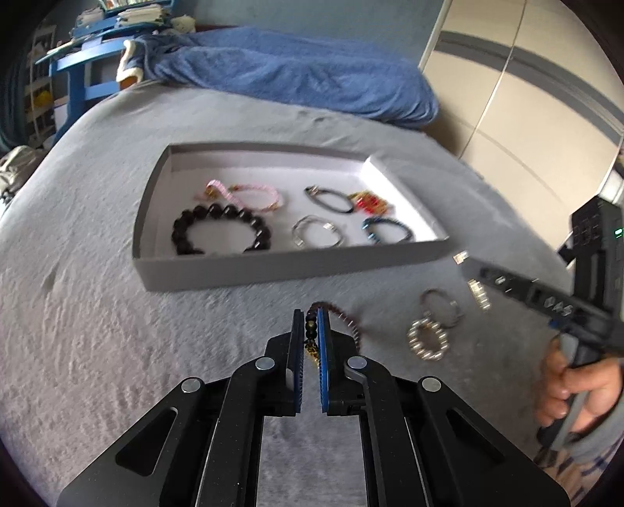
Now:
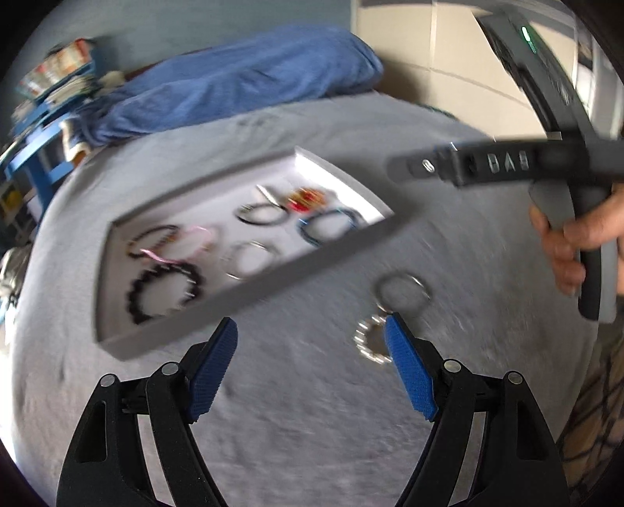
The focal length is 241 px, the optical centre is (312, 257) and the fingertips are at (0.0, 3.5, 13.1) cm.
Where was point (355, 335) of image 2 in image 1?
[409, 331]
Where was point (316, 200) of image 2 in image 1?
[378, 206]
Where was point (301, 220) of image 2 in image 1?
[365, 217]
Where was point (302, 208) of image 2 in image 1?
[366, 208]
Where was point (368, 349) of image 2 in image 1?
[419, 346]
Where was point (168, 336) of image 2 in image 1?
[219, 280]
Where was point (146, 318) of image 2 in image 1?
[195, 252]
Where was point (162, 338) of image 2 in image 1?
[211, 279]
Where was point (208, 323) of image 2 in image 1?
[271, 282]
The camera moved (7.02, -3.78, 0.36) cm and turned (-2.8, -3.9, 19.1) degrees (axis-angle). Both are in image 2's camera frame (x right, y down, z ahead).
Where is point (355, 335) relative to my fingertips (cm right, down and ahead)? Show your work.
In image 1: (409, 331)
Lens distortion: too large to triangulate
Depth by eye: about 17.1 cm
Right of the camera: about 3.2 cm
Down from the camera: about 5.8 cm
Offset = (right, down, depth) - fingertips = (3.2, 5.8, 17.1) - (0.0, 3.5, 13.1) = (3.2, 2.3, 4.0) cm
If I closed now, would that point be between the fingertips? no
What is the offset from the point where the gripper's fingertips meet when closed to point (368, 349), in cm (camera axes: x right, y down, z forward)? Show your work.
In image 1: (419, 346)
Lens distortion: too large to triangulate
Depth by eye: about 16.1 cm
Right of the camera: about 4.1 cm
Down from the camera: about 6.6 cm
Offset = (right, down, depth) - fingertips = (4.1, 6.6, 16.1) - (0.0, 3.5, 13.1) = (4.1, 3.1, 3.0) cm
If I closed now, would that point be between the fingertips? no
